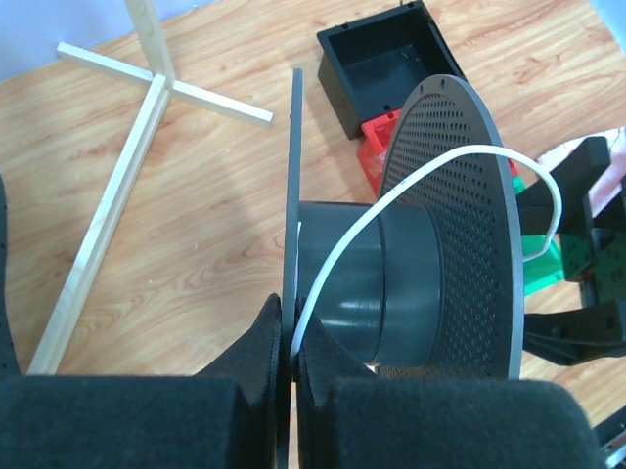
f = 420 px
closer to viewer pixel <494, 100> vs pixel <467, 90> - Pixel <467, 90>.
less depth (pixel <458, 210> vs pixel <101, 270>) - Pixel <458, 210>.
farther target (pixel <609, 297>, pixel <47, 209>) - Pixel <47, 209>.
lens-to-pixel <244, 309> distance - 19.1 inches.
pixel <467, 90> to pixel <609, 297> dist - 6.9 inches.
